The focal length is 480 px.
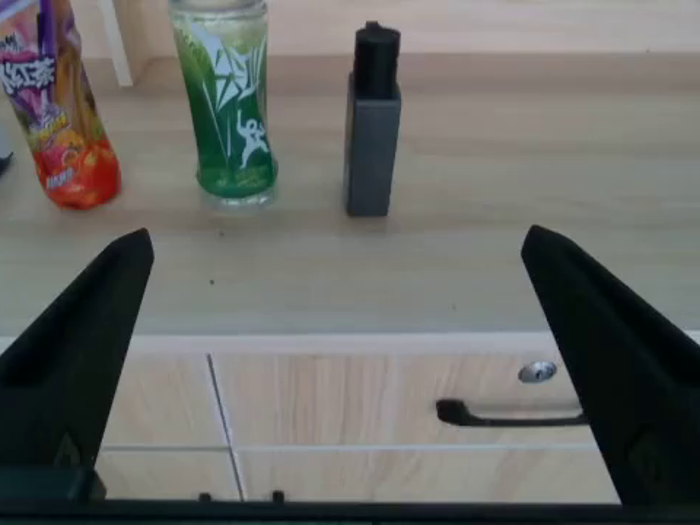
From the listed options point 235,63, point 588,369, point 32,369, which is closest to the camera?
point 32,369

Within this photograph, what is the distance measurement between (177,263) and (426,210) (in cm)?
20.6

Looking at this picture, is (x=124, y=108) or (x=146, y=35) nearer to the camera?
(x=124, y=108)

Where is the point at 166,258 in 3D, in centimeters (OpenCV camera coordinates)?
(-14.0, -0.2, 34.9)

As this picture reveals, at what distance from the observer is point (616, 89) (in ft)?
1.887

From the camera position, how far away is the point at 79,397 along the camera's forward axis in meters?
0.077

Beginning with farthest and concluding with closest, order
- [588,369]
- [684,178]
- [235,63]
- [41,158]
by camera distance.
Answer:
[684,178]
[41,158]
[235,63]
[588,369]

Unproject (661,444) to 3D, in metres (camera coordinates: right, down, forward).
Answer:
(0.048, 0.028, 0.078)

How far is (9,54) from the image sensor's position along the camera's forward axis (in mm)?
287

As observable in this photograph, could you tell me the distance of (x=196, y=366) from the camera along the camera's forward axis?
302 mm

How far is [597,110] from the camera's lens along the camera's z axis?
1.771 feet

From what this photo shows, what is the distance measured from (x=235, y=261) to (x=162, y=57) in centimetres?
41.1

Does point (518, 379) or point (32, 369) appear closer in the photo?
point (32, 369)

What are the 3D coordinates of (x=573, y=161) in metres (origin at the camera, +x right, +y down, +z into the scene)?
(0.210, -0.096, 0.469)

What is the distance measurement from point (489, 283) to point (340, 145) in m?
0.202

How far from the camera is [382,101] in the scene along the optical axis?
31.8 cm

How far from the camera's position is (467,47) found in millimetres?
632

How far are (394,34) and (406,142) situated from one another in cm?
17.0

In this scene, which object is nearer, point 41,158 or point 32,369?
point 32,369

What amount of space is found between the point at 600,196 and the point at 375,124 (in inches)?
9.12

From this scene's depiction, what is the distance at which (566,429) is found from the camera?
1.360ft

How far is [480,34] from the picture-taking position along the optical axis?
623 mm

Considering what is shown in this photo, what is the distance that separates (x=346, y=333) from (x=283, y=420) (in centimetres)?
10.1
